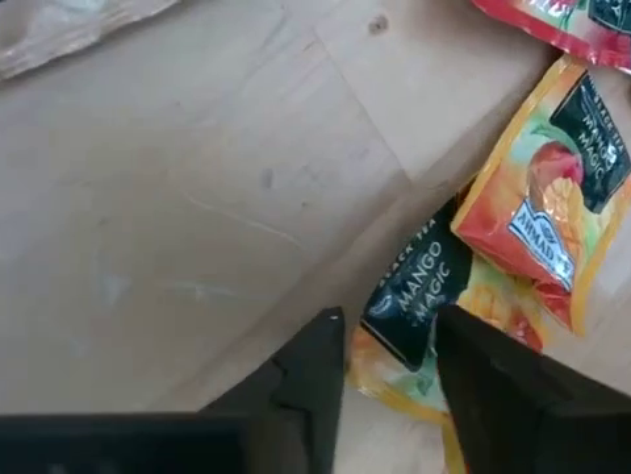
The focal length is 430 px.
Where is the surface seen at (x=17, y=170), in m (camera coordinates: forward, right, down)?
(0.078, -0.052, -0.012)

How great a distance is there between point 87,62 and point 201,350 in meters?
0.060

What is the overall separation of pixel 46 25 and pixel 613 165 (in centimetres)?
15.6

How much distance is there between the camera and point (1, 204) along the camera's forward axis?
3.05 inches

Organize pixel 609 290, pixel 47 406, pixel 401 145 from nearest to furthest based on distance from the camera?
pixel 47 406 < pixel 401 145 < pixel 609 290

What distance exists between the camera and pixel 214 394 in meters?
0.097

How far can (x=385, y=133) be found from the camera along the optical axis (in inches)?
4.09

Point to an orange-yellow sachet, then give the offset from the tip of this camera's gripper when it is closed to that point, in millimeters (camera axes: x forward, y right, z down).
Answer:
(421, 300), offset (-6, 8, -5)

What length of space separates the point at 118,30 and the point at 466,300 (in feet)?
0.319

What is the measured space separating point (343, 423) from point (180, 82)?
0.292ft

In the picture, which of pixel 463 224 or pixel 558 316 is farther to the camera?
pixel 558 316

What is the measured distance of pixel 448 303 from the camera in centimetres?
10.5

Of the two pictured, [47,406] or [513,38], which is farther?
[513,38]

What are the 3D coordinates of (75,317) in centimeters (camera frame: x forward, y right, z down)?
(8.5, -4.6, 1.6)

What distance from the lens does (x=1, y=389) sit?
8.2cm

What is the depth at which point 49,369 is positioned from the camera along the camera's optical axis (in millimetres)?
84

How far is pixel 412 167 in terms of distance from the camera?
0.355 ft

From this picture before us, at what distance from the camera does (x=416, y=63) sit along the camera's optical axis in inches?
4.11
